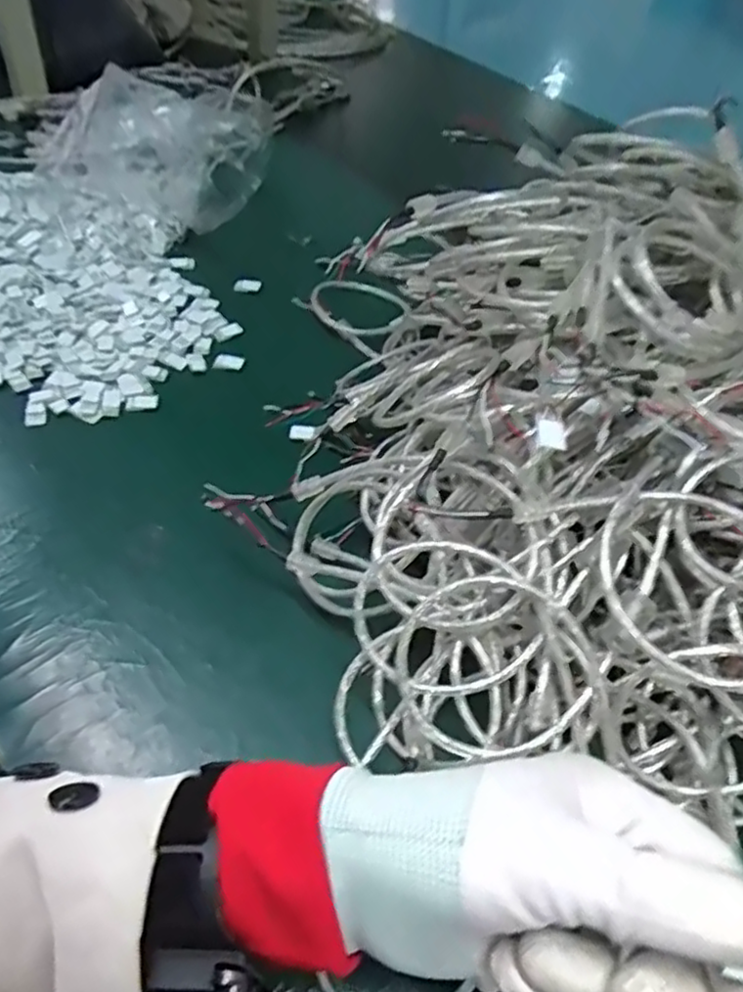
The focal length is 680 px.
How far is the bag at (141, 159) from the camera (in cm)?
61.3
